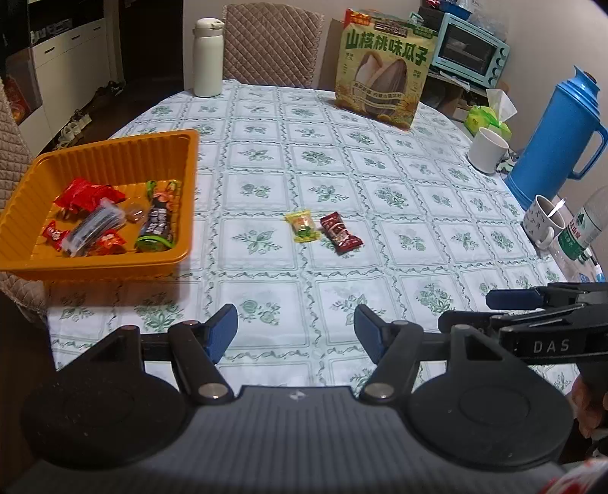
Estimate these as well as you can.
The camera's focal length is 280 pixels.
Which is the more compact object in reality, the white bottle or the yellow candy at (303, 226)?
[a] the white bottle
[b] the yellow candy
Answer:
b
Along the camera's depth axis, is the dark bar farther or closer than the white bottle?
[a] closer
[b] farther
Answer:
a
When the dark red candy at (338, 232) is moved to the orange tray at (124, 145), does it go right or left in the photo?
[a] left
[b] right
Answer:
a
